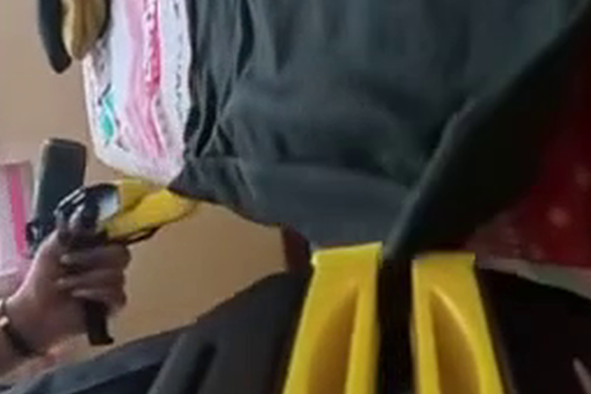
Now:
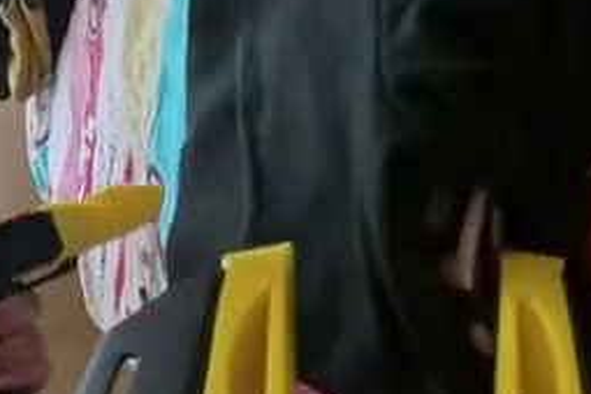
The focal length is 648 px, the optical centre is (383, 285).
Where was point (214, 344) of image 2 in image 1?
moved
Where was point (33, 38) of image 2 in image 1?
out of view
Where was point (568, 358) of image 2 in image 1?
moved
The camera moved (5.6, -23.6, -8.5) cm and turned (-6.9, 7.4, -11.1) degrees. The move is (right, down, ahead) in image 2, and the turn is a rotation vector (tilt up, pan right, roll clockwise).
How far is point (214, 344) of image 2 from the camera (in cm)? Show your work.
Same point in image 1: it moved, so can't triangulate
Estimated depth ≈ 9.5 cm
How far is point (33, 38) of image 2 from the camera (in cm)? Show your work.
Same point in image 1: out of view, so can't triangulate
Estimated depth ≈ 69.1 cm
